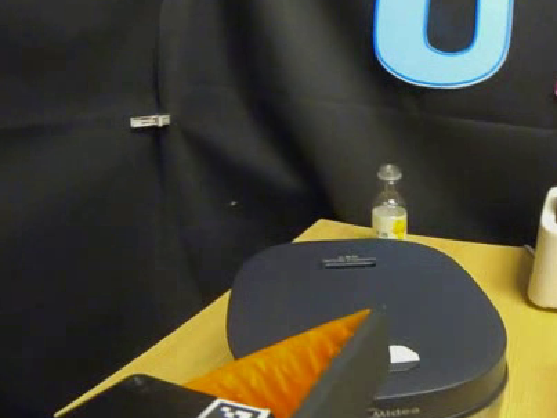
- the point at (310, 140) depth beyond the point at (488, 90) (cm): 17.9
